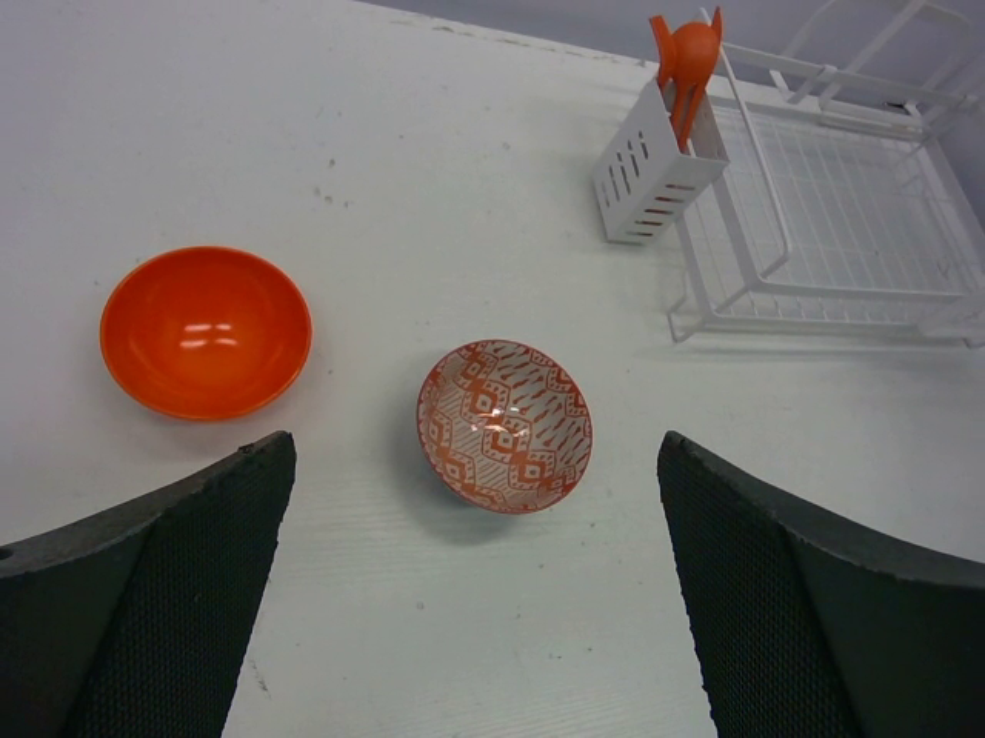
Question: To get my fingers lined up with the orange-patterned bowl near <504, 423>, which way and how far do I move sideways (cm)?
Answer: 1.1 centimeters to the right or so.

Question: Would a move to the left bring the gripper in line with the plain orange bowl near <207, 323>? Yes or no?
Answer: Yes.

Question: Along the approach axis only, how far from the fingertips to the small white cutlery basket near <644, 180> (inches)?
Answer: 14.2 inches more.

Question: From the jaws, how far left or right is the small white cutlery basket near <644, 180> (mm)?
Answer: I'd say 126 millimeters to the right.

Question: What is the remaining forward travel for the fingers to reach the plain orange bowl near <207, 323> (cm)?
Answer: Looks like 19.2 centimeters.

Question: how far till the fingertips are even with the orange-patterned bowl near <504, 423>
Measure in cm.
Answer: Around 17.9 centimeters to go.

